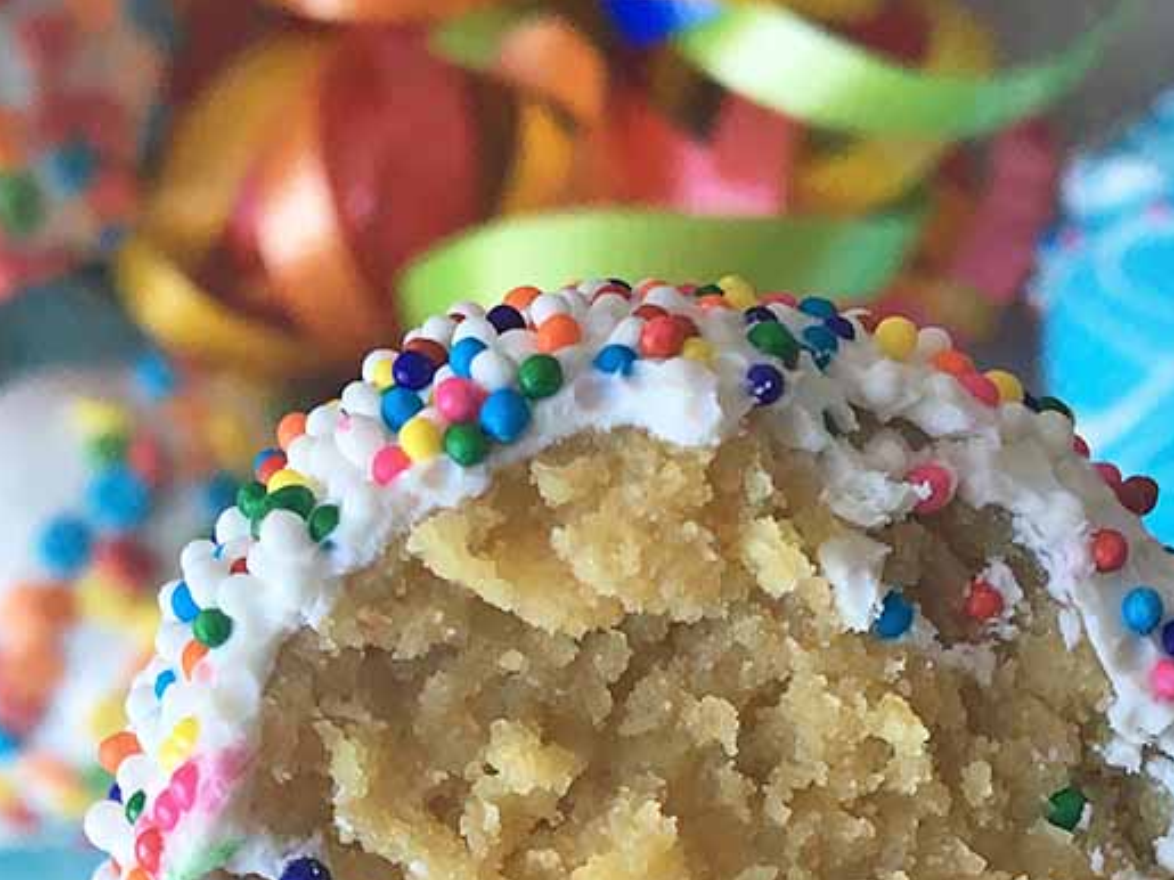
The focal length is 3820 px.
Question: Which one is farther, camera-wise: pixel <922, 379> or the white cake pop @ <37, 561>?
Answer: white cake pop @ <37, 561>

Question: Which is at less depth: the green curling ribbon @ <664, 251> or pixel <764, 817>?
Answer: pixel <764, 817>

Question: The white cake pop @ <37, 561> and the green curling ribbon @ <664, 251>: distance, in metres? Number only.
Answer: 0.052

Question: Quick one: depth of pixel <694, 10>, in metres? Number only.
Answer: 0.290

